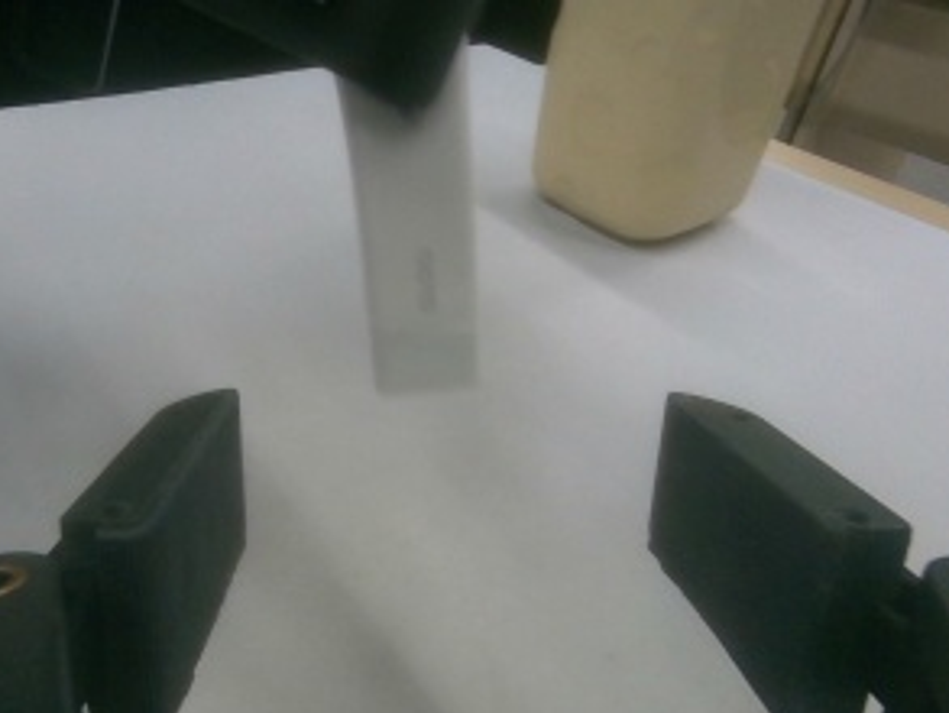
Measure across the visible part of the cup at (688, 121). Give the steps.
Physical size ≈ 10.1 cm
Edge pixels: (539, 121), (778, 121)
Apparent size = 778 - 539 = 239 px
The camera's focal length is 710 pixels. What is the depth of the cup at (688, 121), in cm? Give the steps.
Distance from the camera = focal length · physical size / apparent size = 710 · 10.1 / 239 = 30.0 cm
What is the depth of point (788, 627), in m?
0.074
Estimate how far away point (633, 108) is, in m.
0.281
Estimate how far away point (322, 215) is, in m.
0.327
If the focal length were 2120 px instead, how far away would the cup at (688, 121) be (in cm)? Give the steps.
Distance from the camera = focal length · physical size / apparent size = 2120 · 10.1 / 239 = 89.6 cm
